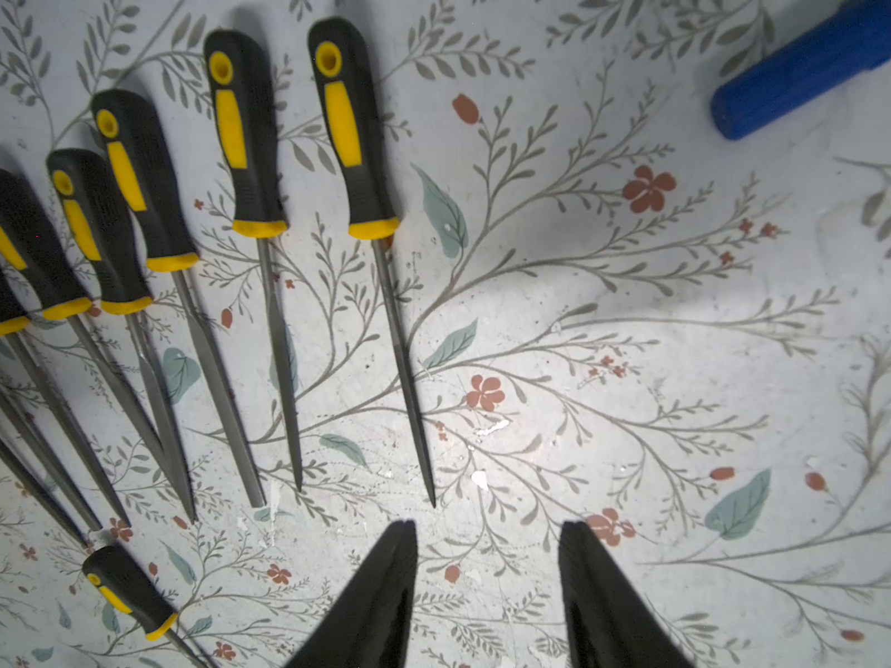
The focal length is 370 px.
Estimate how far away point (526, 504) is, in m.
0.165
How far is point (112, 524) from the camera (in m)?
0.225
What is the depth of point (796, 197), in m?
0.114
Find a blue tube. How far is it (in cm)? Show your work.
Location: (806, 69)
Opposite edges: (793, 40), (821, 94)
Size in the image = √((821 - 793)² + (94 - 40)²) = 61 px
True size ≈ 1.5 cm
Depth = focal length · true size / size in the image = 370 · 1.5 / 61 = 9.1 cm
